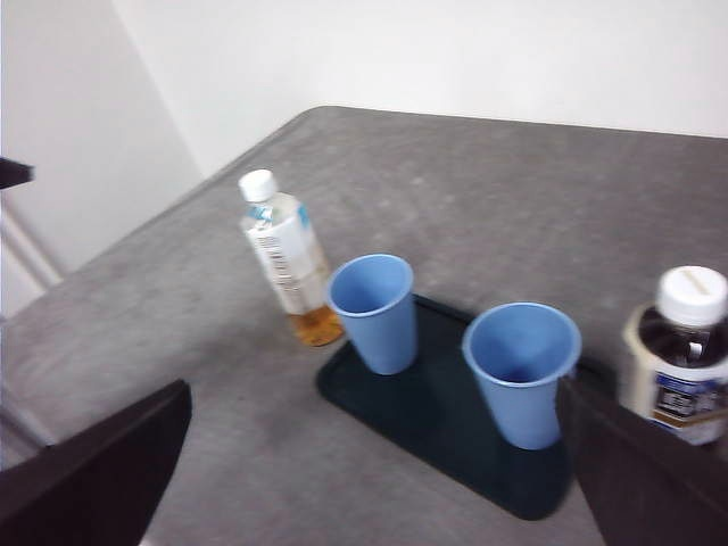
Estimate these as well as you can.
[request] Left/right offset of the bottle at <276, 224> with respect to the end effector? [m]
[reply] My estimate is 0.091m to the left.
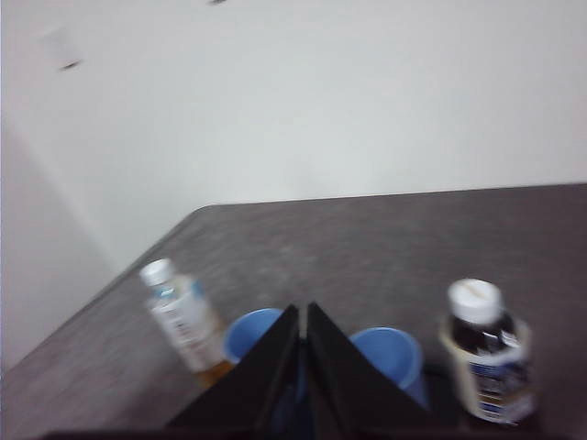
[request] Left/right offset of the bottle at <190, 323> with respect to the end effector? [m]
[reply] My estimate is 0.137m to the left.
